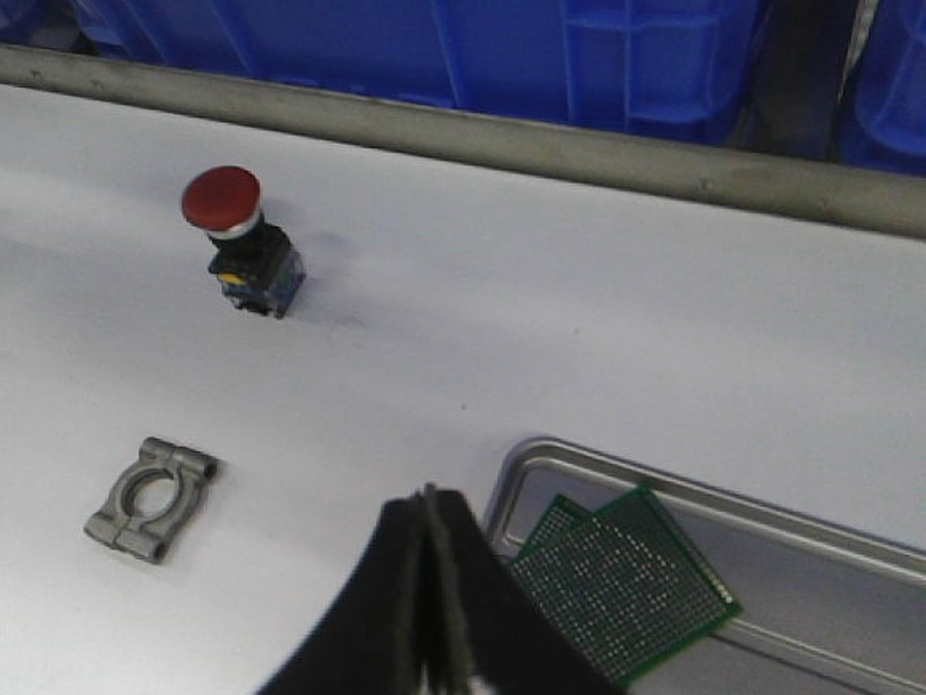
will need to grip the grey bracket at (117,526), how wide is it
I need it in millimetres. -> 52 mm
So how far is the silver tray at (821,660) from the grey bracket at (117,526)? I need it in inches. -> 11.4 in
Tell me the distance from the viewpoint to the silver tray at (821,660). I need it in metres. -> 0.286 m
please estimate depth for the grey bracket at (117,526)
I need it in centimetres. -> 35.3 cm
